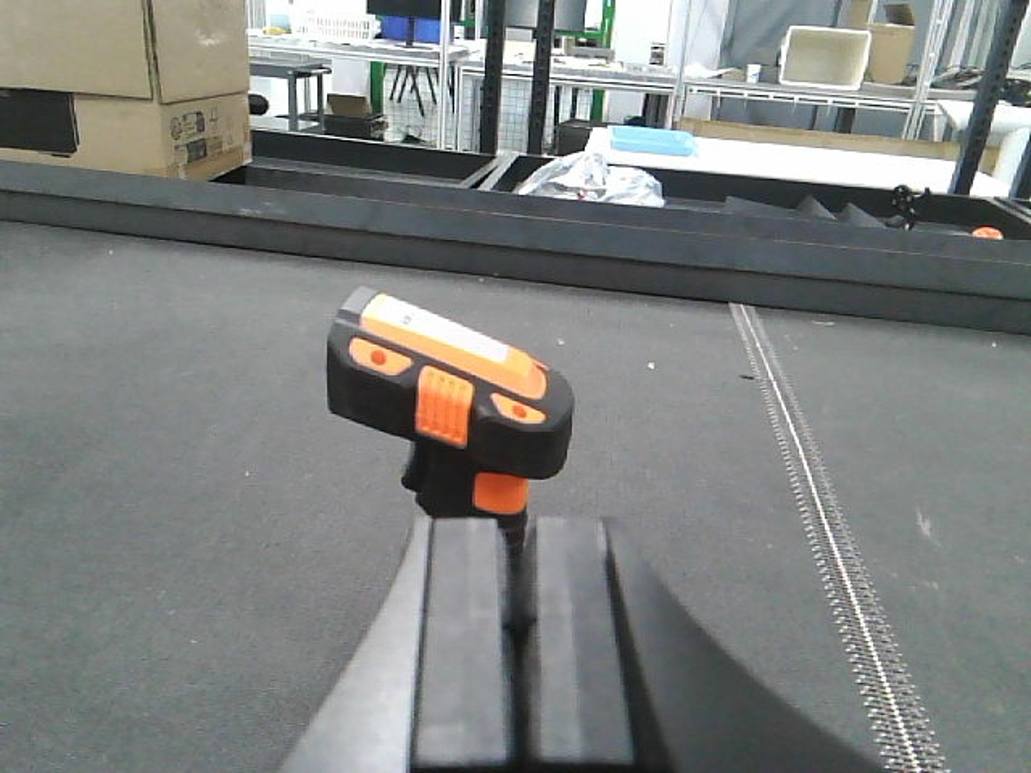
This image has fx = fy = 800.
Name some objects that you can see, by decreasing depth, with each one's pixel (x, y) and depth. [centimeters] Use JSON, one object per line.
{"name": "blue plastic package", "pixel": [633, 139], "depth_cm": 226.4}
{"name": "clear plastic bag", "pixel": [579, 176], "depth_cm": 169.0}
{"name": "cardboard box", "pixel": [160, 87], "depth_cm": 98.0}

